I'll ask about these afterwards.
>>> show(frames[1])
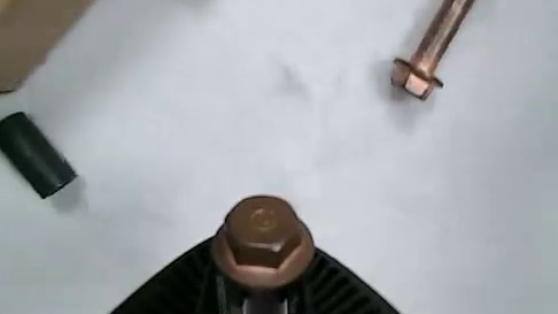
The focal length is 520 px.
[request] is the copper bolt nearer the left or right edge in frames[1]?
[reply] Right.
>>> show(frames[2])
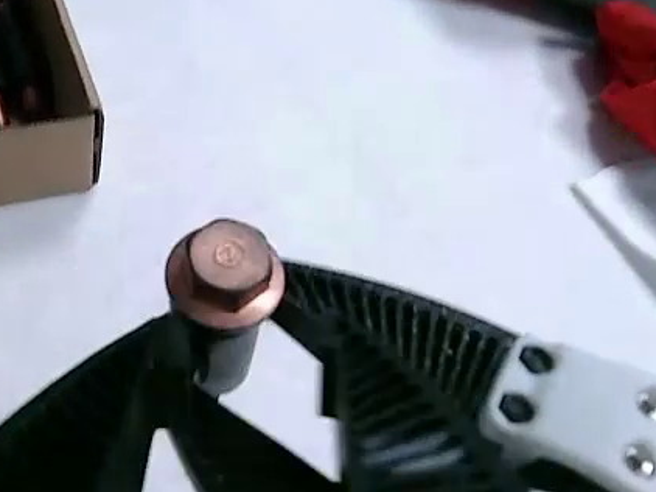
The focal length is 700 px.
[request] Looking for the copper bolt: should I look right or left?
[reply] Left.
